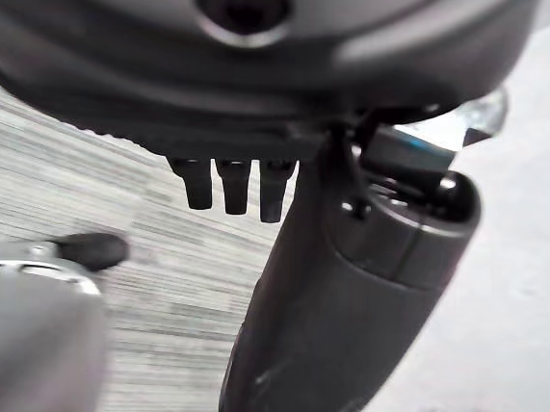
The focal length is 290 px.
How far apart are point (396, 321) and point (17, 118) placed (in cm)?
65.5

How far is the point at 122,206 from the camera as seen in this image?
1.848ft

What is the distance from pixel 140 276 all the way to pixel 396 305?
0.609m

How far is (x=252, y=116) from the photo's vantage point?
0.050 metres

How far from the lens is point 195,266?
63.6 centimetres

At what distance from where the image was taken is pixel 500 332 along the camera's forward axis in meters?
0.504

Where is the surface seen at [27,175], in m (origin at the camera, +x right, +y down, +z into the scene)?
(-0.421, -0.051, 0.490)

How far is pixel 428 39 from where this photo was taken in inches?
1.58

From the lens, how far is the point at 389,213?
0.154 feet

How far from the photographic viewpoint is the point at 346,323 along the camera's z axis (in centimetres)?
7.0

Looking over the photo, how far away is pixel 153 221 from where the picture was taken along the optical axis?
1.958ft

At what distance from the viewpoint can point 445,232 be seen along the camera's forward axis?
0.147ft

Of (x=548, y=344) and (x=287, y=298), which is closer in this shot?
(x=287, y=298)

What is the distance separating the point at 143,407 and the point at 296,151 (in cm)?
72.0

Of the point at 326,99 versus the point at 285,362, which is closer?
the point at 326,99

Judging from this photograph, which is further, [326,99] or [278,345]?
[278,345]

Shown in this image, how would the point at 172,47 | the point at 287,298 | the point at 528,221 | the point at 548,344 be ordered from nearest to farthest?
the point at 172,47 < the point at 287,298 < the point at 548,344 < the point at 528,221

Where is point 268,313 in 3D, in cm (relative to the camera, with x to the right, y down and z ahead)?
(-0.2, 3.0, 8.2)

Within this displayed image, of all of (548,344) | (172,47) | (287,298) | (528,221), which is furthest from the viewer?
(528,221)

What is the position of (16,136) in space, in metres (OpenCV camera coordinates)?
(-0.437, -0.118, 0.489)

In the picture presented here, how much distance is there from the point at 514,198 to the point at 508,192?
0.76 inches

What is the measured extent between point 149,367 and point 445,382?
1.899ft

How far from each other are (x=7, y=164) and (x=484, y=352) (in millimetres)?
879
